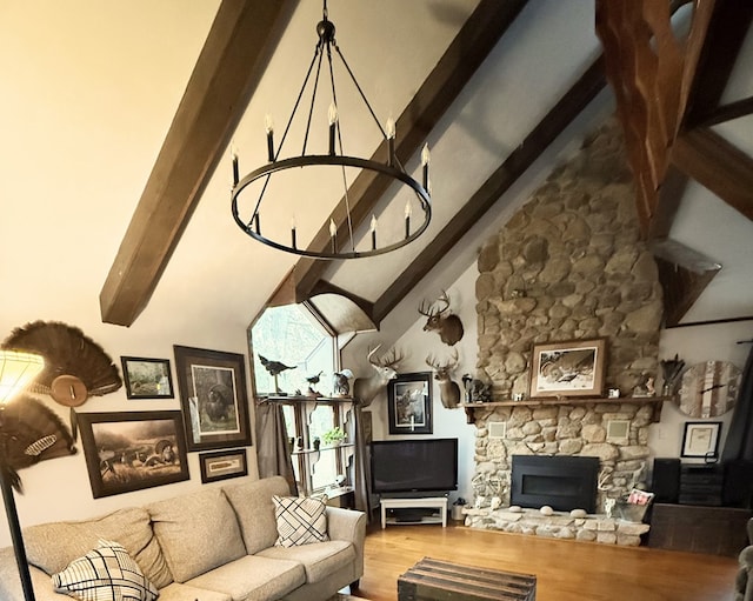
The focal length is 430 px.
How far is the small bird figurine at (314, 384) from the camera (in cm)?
483.6
